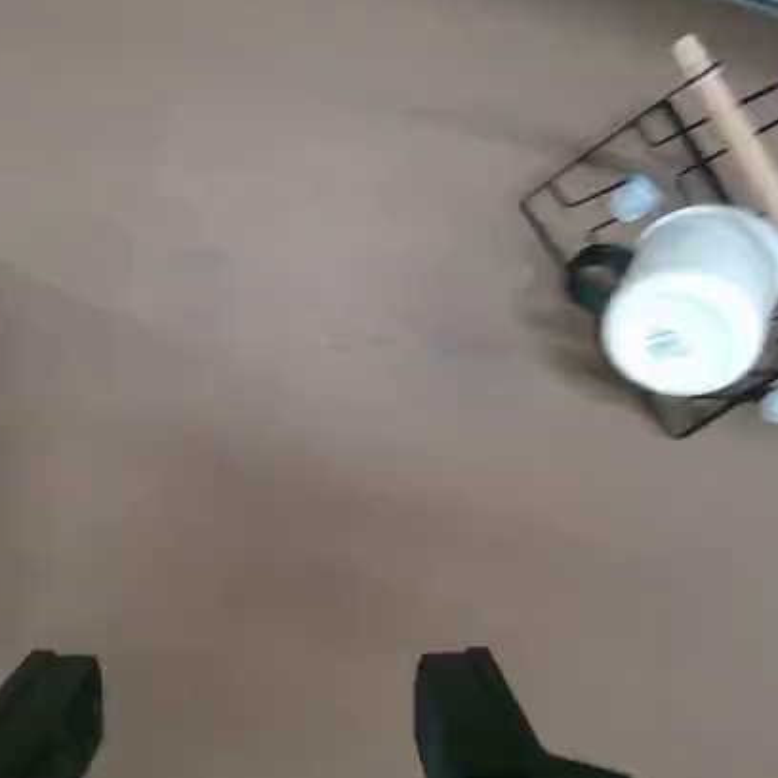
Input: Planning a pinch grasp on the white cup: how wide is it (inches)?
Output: Around 3.4 in
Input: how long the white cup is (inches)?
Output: Around 4.9 in
